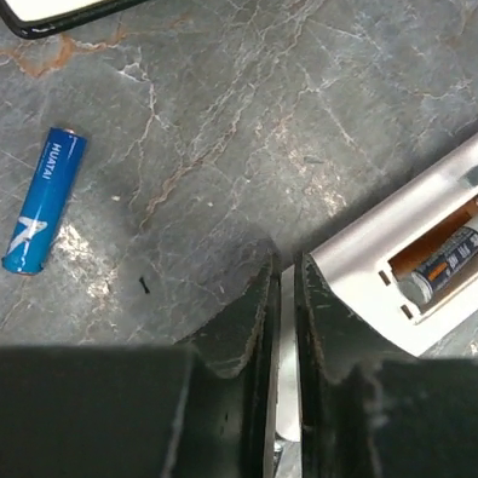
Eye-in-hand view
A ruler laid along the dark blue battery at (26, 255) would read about 4.3 centimetres.
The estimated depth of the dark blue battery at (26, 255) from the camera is 13.2 centimetres.
